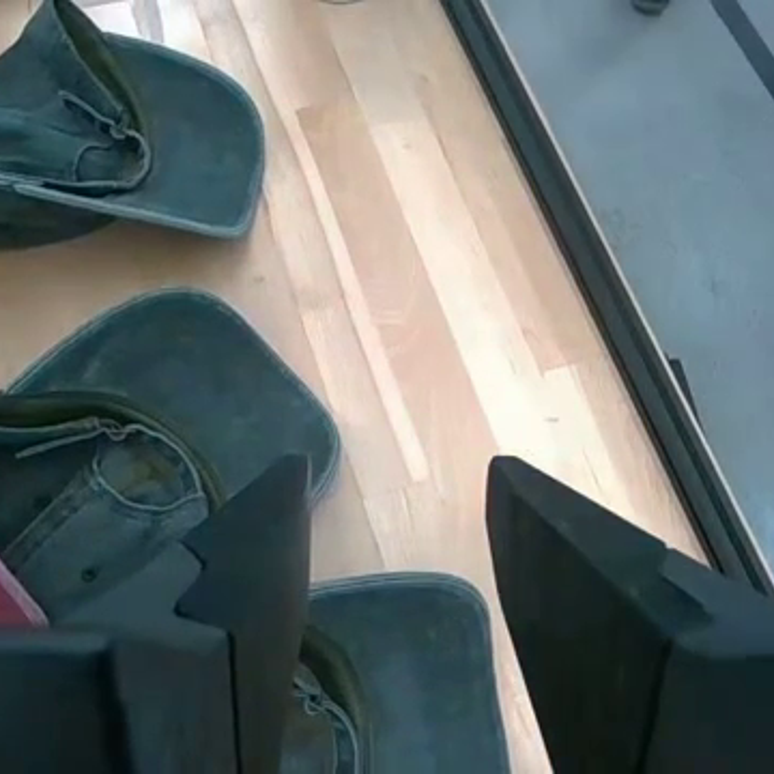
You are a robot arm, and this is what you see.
> How far off is the brim at column 173, row 353 from whoever took this picture (cm)?
41.5
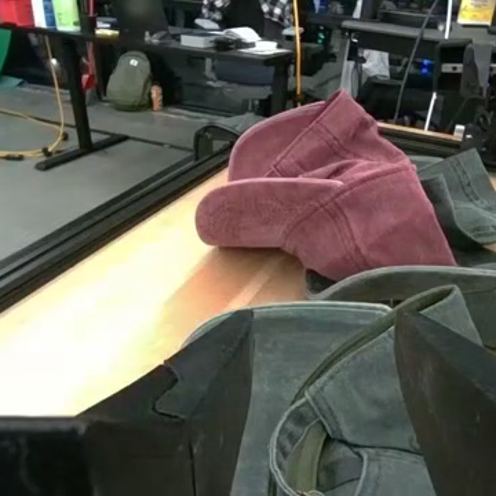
> How far off is the maroon fabric hat at column 321, row 199 from whoever took this picture (cm)?
35.3
